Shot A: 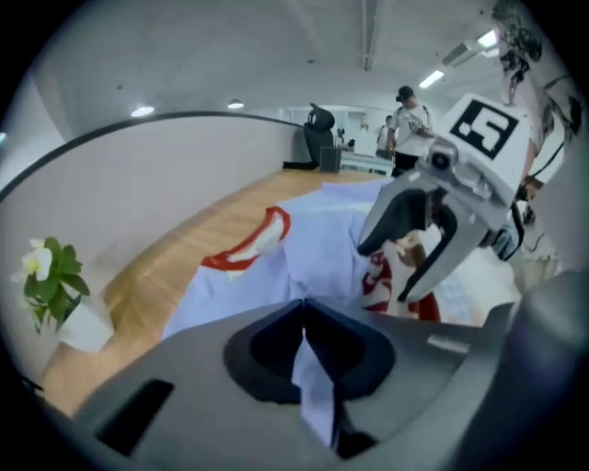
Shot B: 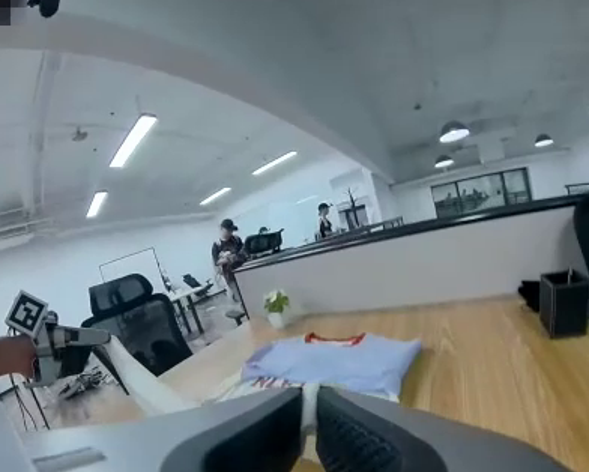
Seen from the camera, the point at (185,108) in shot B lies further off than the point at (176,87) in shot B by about 20.2 in.
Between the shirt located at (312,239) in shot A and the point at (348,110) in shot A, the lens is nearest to the shirt located at (312,239) in shot A.
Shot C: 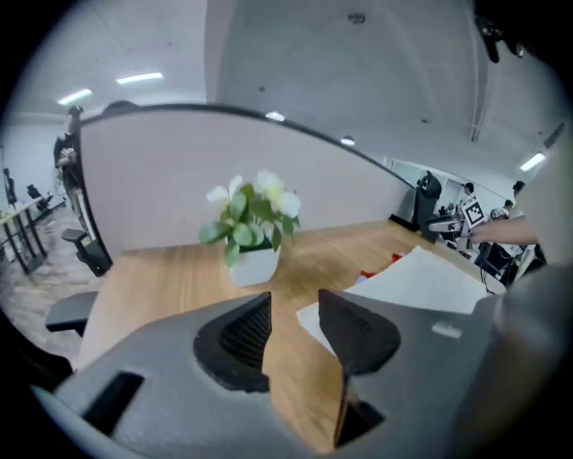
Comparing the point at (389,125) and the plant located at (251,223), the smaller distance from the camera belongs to the plant located at (251,223).
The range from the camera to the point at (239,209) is 5.0 in.
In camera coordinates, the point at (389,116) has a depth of 119.4 in.
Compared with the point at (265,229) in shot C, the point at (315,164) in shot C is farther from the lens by 6.3 in.
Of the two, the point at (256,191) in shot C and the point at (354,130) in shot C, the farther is the point at (354,130) in shot C.
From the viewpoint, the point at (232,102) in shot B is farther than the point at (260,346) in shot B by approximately 119.1 in.
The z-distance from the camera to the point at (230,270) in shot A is 6.6 in.
